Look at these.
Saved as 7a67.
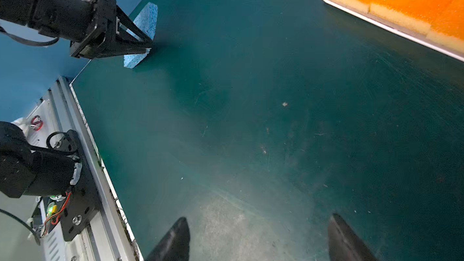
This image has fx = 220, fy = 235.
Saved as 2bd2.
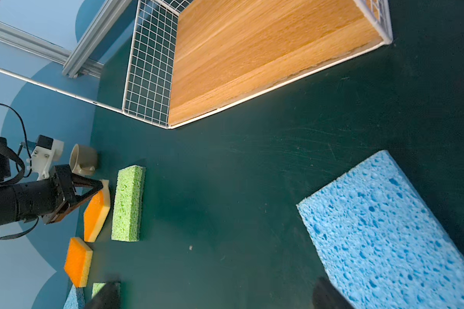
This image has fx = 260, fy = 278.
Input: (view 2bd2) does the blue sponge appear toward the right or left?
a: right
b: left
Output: a
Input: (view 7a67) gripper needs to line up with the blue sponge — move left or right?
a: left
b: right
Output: a
